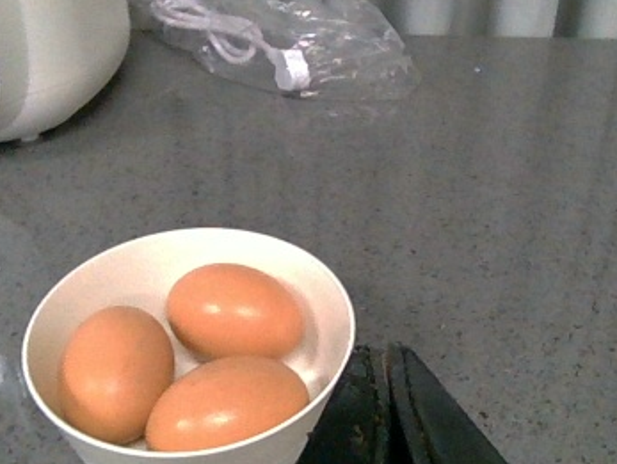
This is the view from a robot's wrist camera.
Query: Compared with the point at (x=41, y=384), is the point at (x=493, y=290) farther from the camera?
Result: yes
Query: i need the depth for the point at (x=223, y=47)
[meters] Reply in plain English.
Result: Somewhere near 0.576 m.
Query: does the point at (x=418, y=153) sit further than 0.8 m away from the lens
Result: no
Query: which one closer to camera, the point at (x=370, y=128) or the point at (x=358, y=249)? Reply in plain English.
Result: The point at (x=358, y=249) is closest.
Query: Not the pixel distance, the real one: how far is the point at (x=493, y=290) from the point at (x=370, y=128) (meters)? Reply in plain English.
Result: They're about 0.188 m apart.
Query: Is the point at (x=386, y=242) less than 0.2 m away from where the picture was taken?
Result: no
